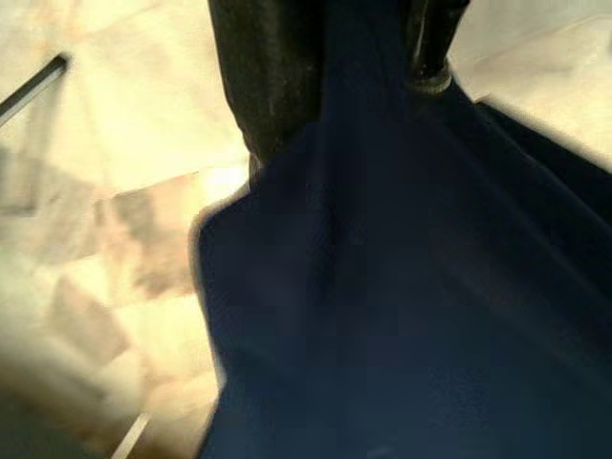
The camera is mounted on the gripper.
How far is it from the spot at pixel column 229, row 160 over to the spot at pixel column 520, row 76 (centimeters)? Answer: The distance is about 57.3 centimeters.
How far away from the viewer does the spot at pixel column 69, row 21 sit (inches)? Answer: Close to 29.1 inches.
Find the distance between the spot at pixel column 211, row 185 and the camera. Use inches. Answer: About 33.6 inches.
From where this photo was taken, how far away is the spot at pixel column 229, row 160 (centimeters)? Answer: Looks like 82.0 centimeters.
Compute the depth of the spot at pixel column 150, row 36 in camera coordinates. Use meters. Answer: The spot at pixel column 150, row 36 sits about 0.726 meters away.
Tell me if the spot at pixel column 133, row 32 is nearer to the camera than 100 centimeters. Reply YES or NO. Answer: YES
